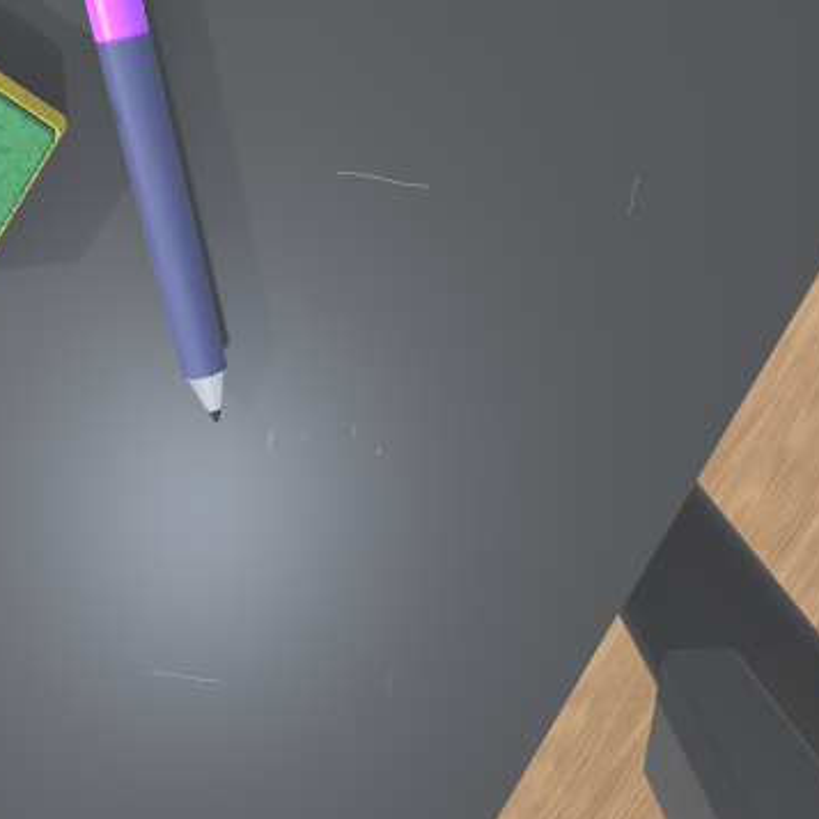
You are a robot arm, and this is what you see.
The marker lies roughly nine inches from the fingertips.
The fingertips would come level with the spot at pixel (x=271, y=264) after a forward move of ten inches.
